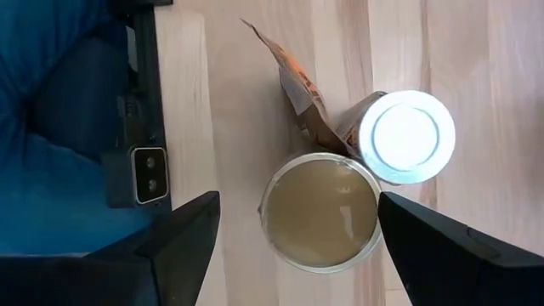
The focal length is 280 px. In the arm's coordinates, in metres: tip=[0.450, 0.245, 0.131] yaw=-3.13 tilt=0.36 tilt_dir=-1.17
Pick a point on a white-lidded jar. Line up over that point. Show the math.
White-lidded jar: at (406, 135)
Where the gripper would land: (302, 193)
Gap right in the image ≈ 0.047 m
Gap up in the image ≈ 0.027 m
Image right, in the arm's axes = (cos(yaw), sin(yaw)) = (cos(-3.13), sin(-3.13)) = (-1.000, -0.012)
Image up, in the arm's axes = (-sin(yaw), cos(yaw)) = (0.012, -1.000)
Move = gap right * image right + gap up * image up = 0.047 * (-1.000, -0.012) + 0.027 * (0.012, -1.000) = (-0.047, -0.028) m
New position = tip + move = (0.450, 0.245) + (-0.047, -0.028) = (0.403, 0.217) m
Length of the move = sqrt((-0.047)^2 + (-0.028)^2) = 0.055 m
Lined up before the move (within 0.02 m)? 0.055 >= 0.02, so no
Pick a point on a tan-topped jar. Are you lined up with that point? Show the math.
Tan-topped jar: at (319, 211)
Where the gripper would land: (302, 193)
Gap right in the image ≈ 0.008 m
Gap up in the image ≈ -0.008 m
Image right, in the arm's axes = (cos(yaw), sin(yaw)) = (cos(-3.13), sin(-3.13)) = (-1.000, -0.012)
Image up, in the arm's axes = (-sin(yaw), cos(yaw)) = (0.012, -1.000)
Move = gap right * image right + gap up * image up = 0.008 * (-1.000, -0.012) + (-0.008) * (0.012, -1.000) = (-0.008, 0.008) m
New position = tip + move = (0.450, 0.245) + (-0.008, 0.008) = (0.442, 0.253) m
Length of the move = sqrt((-0.008)^2 + 0.008^2) = 0.011 m
Lined up (within 0.02 m)? 0.011 < 0.02, so yes
